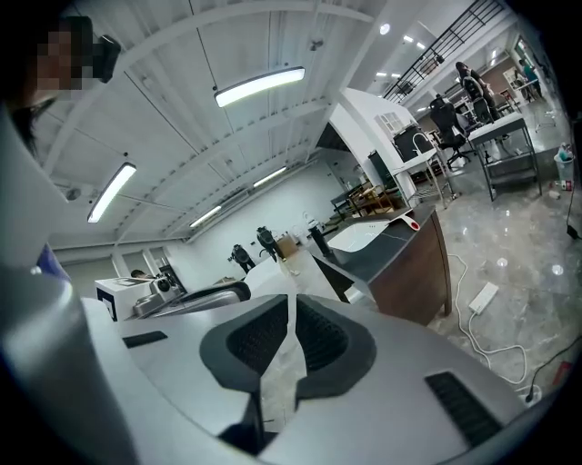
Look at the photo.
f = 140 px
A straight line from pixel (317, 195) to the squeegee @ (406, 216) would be 5.08 metres long.
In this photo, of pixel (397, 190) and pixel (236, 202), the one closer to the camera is pixel (397, 190).
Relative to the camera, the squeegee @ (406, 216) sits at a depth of 0.50 metres.
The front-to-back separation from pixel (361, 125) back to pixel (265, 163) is 1.84 metres.
